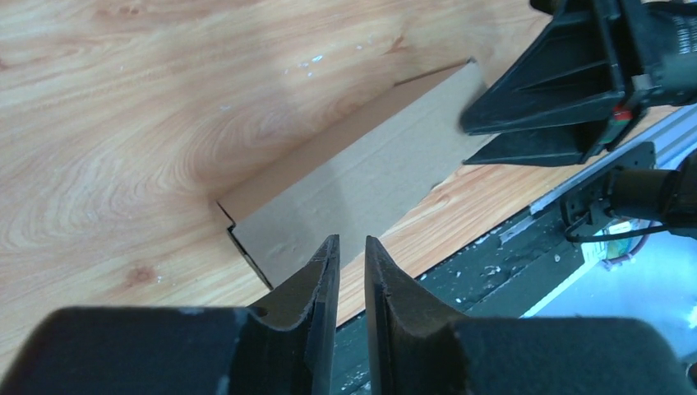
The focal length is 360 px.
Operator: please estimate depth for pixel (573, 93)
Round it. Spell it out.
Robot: Twenty centimetres
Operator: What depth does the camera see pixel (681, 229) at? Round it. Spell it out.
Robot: Thirty-seven centimetres
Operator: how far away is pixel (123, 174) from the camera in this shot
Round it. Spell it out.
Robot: Twenty-two centimetres
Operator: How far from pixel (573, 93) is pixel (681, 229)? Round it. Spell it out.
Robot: Thirty centimetres
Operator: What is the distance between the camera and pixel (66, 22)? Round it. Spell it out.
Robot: Twenty centimetres
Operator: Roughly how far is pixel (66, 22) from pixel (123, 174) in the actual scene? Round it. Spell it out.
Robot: Nine centimetres
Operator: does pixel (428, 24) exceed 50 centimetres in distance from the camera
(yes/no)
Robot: No
